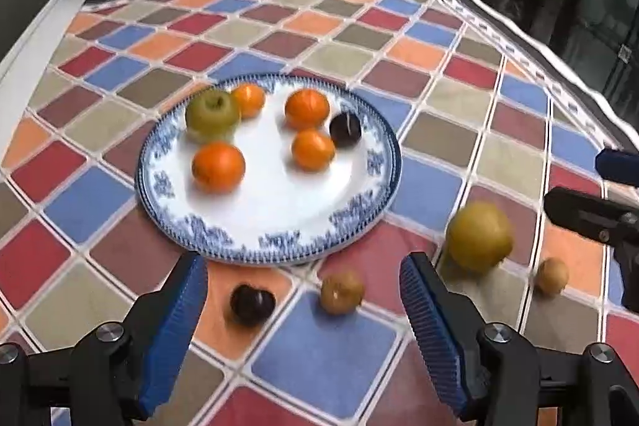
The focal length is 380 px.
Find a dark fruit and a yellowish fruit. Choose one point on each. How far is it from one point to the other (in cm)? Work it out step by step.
Dark fruit: at (250, 303), depth ≈ 20.8 cm
Yellowish fruit: at (478, 233), depth ≈ 22.2 cm
Offset in the image plane ≈ 14.6 cm
Depth offset = 22.2 - 20.8 = 1.4 cm
Distance = √(offset in the image plane² + depth offset²) = √(14.6² + 1.4²) = 14.7 cm
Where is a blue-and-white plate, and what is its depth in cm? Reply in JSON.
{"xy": [285, 214], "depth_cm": 27.6}
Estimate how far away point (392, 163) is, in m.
0.299
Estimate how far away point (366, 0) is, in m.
0.587
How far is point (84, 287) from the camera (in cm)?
22.8
